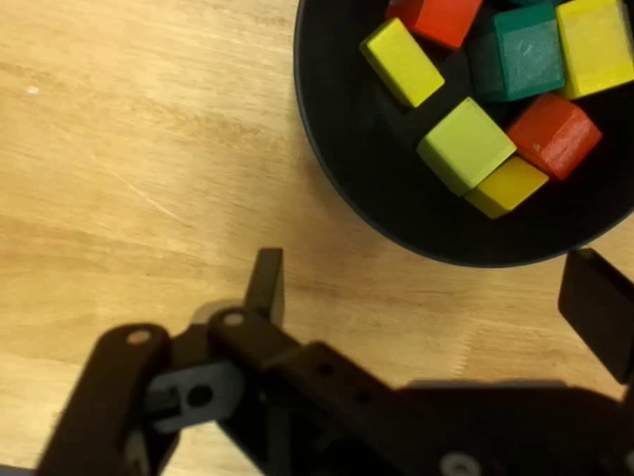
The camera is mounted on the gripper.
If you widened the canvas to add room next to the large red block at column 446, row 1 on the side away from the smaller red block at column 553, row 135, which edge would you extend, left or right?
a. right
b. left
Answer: b
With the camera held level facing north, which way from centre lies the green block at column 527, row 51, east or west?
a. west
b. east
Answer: b
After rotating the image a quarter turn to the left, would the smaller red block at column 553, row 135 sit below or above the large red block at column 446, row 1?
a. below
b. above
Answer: b
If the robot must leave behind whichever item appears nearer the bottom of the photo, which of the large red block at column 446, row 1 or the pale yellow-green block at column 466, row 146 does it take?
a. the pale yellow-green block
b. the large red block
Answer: b
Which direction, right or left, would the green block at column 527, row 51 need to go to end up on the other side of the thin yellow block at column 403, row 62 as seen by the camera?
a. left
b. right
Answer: a
